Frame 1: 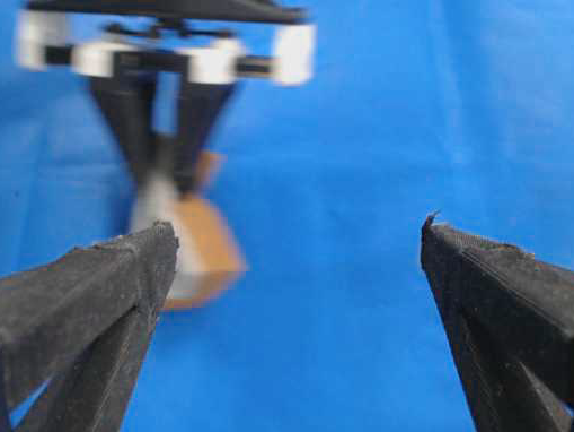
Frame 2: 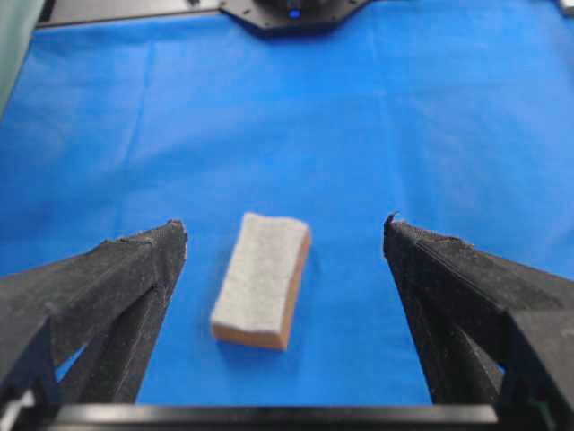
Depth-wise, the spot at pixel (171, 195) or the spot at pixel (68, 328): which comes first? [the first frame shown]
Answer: spot at pixel (68, 328)
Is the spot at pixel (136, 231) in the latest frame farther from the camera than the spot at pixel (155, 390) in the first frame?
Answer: yes
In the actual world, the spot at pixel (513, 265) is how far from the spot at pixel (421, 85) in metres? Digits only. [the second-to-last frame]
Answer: 0.354
